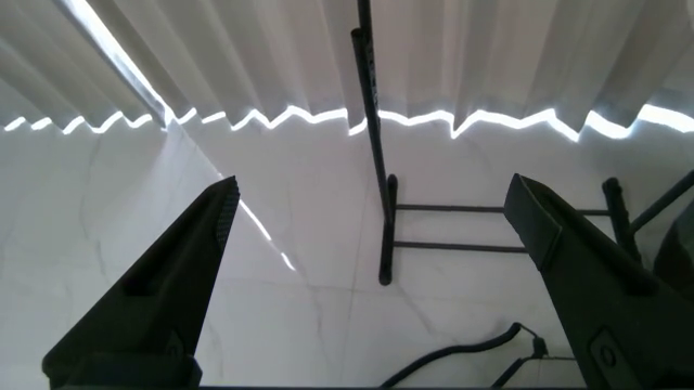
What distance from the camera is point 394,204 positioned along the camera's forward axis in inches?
47.80

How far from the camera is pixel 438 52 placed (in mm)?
1160

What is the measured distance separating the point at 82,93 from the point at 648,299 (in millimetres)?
1956

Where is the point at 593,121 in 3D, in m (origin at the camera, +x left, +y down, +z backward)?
(-0.889, -0.270, -1.242)

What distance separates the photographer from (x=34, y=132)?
1.691 meters

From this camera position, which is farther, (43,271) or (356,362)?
(43,271)

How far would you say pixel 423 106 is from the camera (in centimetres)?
135.2

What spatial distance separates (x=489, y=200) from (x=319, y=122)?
720mm

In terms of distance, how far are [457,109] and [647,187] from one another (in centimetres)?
65.4

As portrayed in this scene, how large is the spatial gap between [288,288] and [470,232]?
24.05 inches

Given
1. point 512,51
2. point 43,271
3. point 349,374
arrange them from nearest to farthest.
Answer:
1. point 349,374
2. point 512,51
3. point 43,271

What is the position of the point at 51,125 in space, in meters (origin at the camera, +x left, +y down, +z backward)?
(1.411, -0.353, -1.701)

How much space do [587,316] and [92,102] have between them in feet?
6.394

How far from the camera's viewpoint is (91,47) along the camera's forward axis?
1.316m

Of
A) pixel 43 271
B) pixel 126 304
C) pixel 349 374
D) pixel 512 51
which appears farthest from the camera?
pixel 43 271

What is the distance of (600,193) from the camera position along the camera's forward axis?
3.741 ft

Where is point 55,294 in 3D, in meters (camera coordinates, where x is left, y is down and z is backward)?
(1.017, 0.342, -1.246)

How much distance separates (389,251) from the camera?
1112 mm

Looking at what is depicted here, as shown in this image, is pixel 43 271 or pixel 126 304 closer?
pixel 126 304

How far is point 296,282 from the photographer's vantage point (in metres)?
1.138

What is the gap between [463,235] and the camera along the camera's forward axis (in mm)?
1144

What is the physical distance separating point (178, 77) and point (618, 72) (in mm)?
1531

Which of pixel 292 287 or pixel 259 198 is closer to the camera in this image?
pixel 292 287
